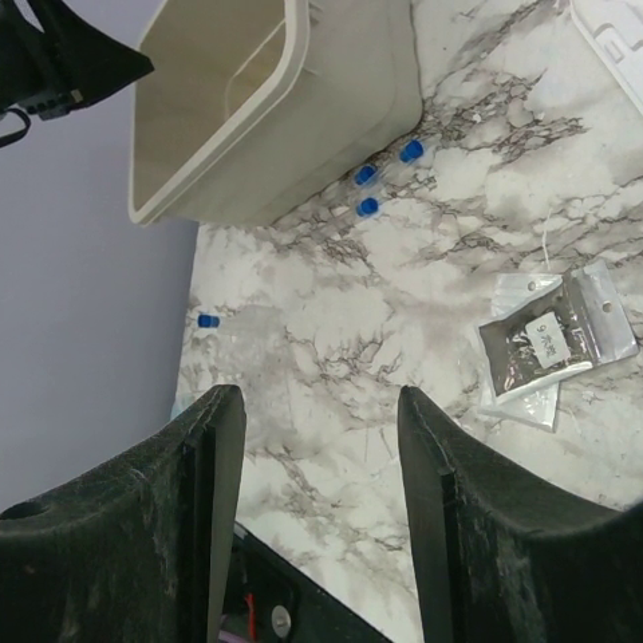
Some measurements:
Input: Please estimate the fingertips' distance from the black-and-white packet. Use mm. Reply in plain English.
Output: Straight-line range from the fingertips to the black-and-white packet: 239 mm.
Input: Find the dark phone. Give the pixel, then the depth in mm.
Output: I can't see the dark phone here.
